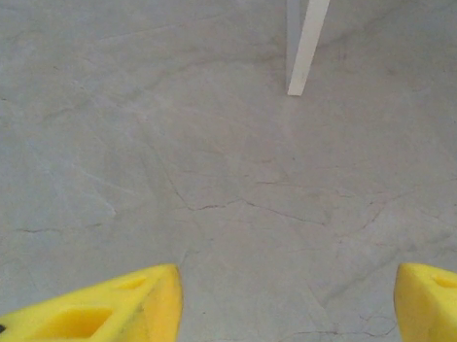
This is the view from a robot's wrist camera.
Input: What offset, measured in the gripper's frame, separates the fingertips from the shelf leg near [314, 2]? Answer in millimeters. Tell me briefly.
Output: Go 16 millimeters to the right, 48 millimeters up and 158 millimeters forward.
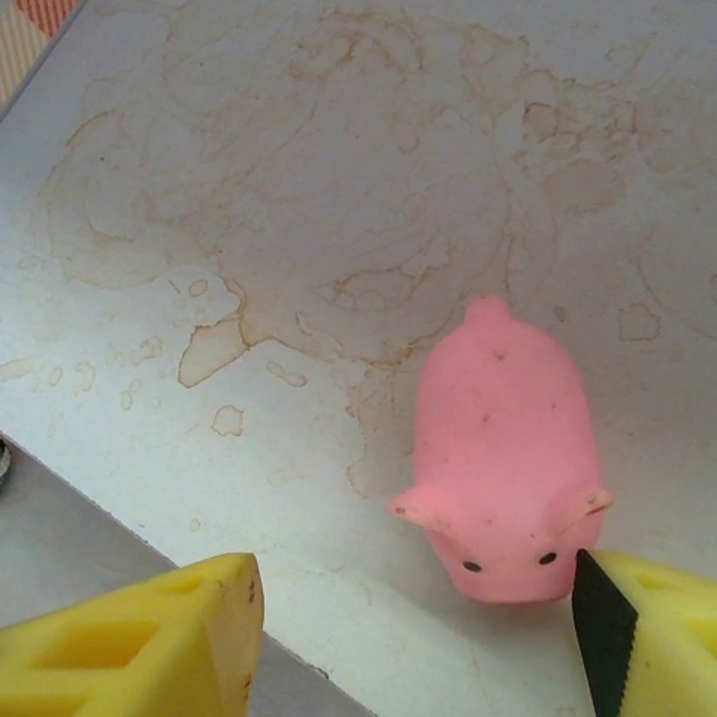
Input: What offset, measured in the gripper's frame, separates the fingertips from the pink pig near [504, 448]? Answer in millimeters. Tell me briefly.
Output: Go 14 millimeters to the right, 18 millimeters up and 11 millimeters forward.
